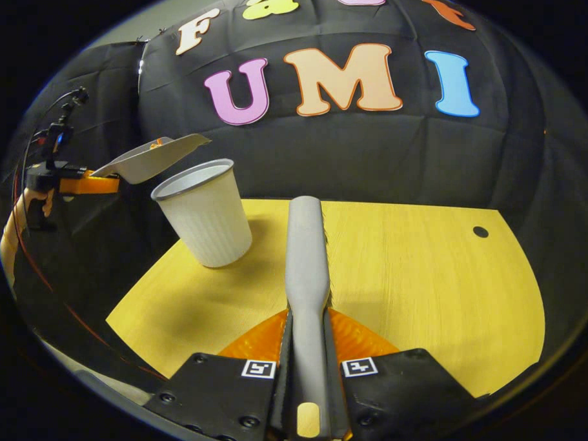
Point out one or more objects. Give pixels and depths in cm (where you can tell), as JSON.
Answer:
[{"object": "garbage bin", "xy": [204, 215], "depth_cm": 41.7}, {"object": "broom", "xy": [306, 256], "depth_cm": 14.0}, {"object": "booth wall", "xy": [345, 158], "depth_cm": 69.2}, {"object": "desktop", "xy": [409, 275], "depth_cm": 38.8}, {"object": "dustpan", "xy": [150, 159]}]

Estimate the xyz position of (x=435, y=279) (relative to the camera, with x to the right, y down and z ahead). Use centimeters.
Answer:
(30.8, 14.7, 35.7)

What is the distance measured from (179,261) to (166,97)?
89.1 cm

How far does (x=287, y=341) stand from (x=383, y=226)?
52.8 centimetres

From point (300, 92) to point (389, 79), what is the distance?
0.304 meters

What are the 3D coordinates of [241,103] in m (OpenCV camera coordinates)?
(-0.208, -0.505, 0.657)

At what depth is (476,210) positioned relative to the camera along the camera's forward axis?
52.7 centimetres

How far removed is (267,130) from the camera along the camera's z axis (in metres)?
0.707

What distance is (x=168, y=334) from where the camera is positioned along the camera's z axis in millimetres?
324

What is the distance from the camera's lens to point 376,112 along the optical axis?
55.1 centimetres

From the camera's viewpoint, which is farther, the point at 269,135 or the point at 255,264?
the point at 269,135

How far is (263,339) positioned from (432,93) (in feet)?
2.544

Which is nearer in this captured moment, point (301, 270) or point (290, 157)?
point (301, 270)

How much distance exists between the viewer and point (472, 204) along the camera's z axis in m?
0.605

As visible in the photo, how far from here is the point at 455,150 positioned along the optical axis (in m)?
0.518

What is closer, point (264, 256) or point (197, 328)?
point (197, 328)

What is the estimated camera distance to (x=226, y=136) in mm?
766

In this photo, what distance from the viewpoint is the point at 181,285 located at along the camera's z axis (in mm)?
455
